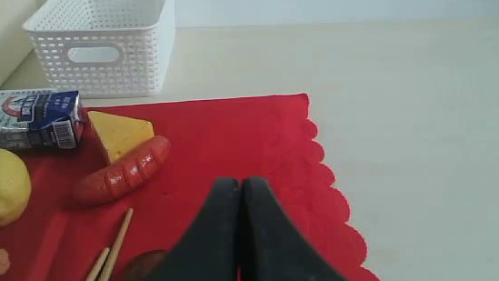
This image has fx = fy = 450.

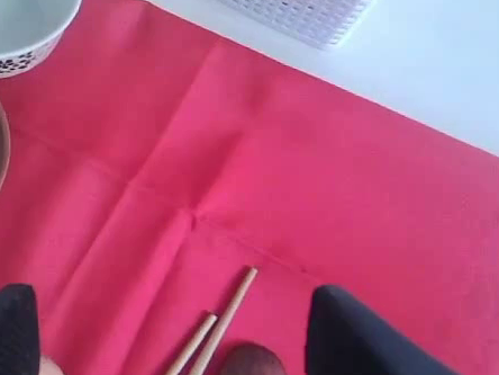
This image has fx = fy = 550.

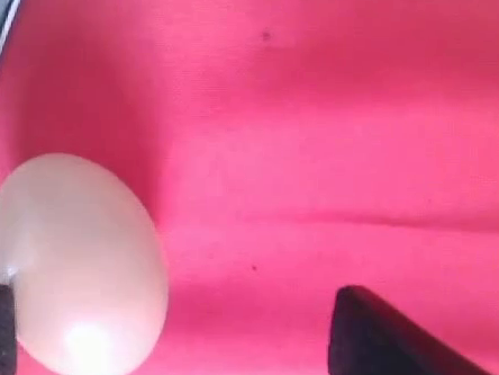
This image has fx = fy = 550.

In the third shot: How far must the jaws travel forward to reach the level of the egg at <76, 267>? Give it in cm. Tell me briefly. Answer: Around 1.1 centimeters to go.
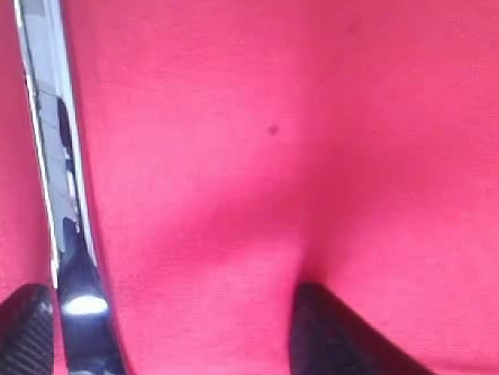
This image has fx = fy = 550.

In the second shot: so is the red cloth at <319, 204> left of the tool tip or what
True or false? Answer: False
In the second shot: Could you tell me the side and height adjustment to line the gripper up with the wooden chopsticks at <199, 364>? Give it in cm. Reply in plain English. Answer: 1.8 centimeters to the right and 15.4 centimeters down, then it's aligned.
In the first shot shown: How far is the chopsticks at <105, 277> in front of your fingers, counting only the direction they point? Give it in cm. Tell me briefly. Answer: Around 14.5 centimeters forward.
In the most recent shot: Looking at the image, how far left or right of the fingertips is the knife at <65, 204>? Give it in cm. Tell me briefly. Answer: Approximately 2.4 centimeters to the left.
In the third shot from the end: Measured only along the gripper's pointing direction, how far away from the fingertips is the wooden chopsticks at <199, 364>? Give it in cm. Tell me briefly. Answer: 17.3 centimeters along the approach axis.
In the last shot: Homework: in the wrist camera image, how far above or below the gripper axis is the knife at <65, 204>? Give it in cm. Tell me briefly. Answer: 2.5 centimeters up relative to the gripper axis.
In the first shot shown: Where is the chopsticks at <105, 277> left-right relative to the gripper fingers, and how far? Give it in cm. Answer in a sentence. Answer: That's 9.1 centimeters to the left.
